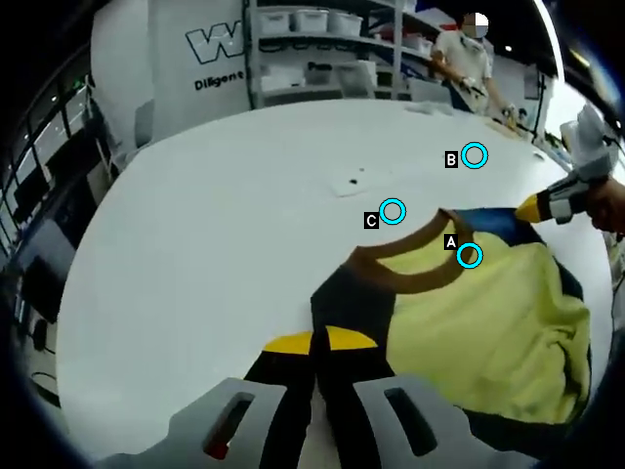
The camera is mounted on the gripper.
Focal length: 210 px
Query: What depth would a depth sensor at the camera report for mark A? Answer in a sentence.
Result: That's 15.5 cm.
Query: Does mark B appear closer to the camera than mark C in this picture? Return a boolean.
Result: False
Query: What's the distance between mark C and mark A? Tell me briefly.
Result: Straight line: 9.4 cm.
